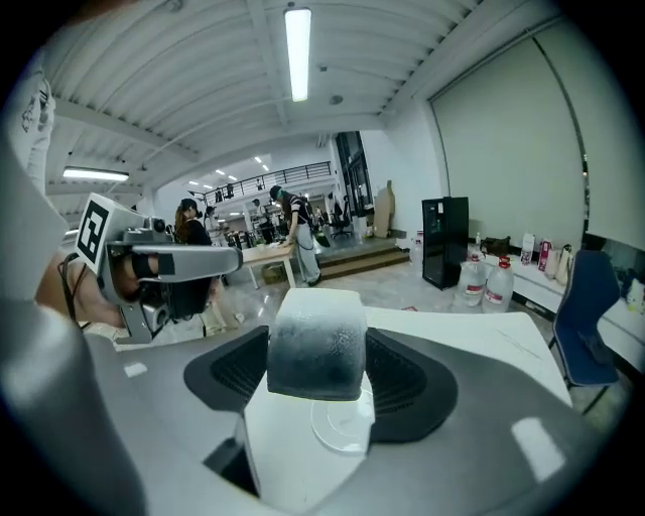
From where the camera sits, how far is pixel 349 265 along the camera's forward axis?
9.214 feet

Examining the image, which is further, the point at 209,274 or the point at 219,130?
the point at 219,130

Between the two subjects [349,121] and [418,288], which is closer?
[418,288]

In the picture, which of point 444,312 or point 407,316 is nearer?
point 407,316

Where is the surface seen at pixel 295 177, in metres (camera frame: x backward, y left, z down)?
(-5.166, 0.823, -2.787)

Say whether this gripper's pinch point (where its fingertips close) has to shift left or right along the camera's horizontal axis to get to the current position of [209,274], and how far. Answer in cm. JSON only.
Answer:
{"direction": "left", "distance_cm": 9.2}

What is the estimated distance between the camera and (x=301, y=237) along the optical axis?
2.325 metres

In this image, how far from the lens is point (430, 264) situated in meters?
1.708

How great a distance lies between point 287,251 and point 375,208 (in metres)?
3.145

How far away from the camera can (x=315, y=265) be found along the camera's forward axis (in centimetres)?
255.5

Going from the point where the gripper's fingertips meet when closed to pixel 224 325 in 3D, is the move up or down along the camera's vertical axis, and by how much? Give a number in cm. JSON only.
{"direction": "down", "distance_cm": 78.5}

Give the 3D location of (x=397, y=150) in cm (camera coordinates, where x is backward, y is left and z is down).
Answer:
(-250.4, -158.5, -208.2)

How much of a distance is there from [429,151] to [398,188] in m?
1.128

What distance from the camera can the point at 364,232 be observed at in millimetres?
4141

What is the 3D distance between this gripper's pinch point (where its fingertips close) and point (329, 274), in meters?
2.550

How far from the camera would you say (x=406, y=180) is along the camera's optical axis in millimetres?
2554

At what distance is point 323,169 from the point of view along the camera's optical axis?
5184mm

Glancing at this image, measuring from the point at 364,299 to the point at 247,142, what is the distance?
3.430 metres

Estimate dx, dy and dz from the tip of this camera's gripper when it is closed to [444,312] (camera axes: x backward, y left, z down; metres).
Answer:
(-1.132, -1.301, 0.546)

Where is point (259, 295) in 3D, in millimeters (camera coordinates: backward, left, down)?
(-2459, 1007, 708)

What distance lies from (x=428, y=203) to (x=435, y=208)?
12.8cm

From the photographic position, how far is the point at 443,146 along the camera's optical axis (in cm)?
161.3

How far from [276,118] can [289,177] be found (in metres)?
3.000

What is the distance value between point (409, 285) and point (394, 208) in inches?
81.19

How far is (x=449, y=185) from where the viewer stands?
1772mm

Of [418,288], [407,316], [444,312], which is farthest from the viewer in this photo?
[418,288]

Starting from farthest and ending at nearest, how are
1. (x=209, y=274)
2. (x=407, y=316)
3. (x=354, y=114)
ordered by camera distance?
(x=354, y=114) > (x=407, y=316) > (x=209, y=274)
